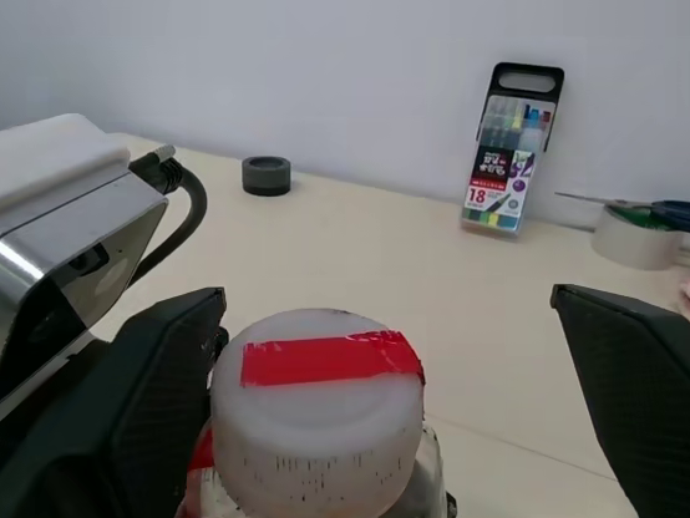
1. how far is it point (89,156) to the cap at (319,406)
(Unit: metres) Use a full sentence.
distance from point (89,156) to the cap at (319,406) is roughly 0.074 metres
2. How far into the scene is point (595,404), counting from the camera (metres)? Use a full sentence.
The depth at point (595,404) is 0.086 metres.
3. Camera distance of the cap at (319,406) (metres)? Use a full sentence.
The camera sees the cap at (319,406) at a depth of 0.082 metres.
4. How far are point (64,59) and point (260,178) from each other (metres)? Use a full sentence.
The direct distance between point (64,59) and point (260,178) works out to 0.502 metres.
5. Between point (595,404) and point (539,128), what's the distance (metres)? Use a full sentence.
The segment joining point (595,404) and point (539,128) has a length of 0.547 metres.
